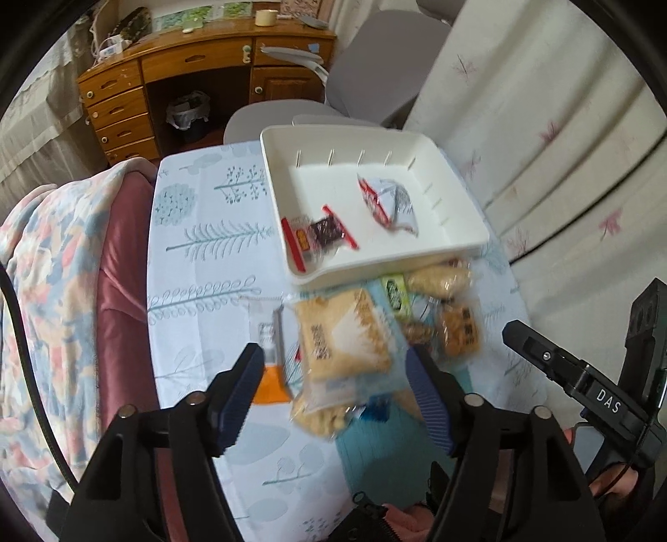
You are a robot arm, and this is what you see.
Tell me how far into the scene the surface at x=406, y=151 sits, measured from the camera.
44.8 centimeters.
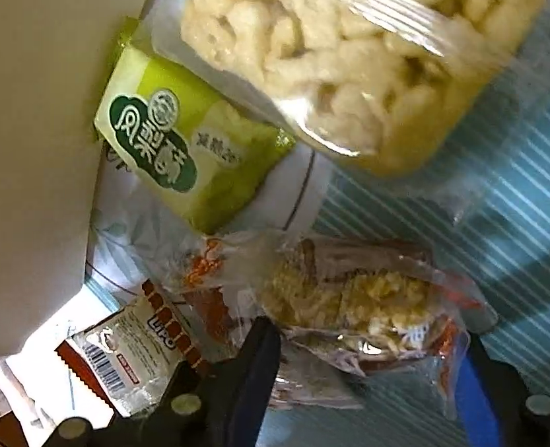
Tell me how far into the scene the surface at x=102, y=2 sits, measured from the camera.
9.6 centimeters.
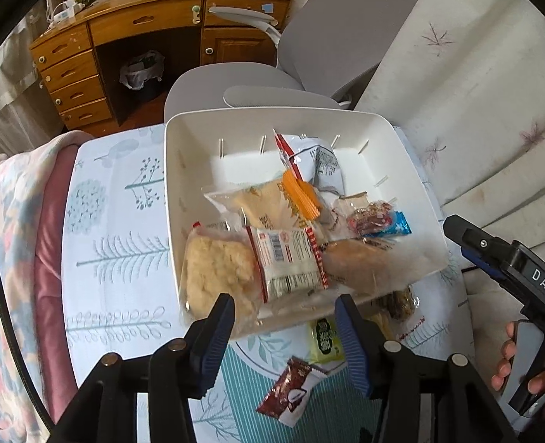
Tell me how far into the scene the surface at x=436, y=179 sits, measured from the camera.
39.8 centimeters.
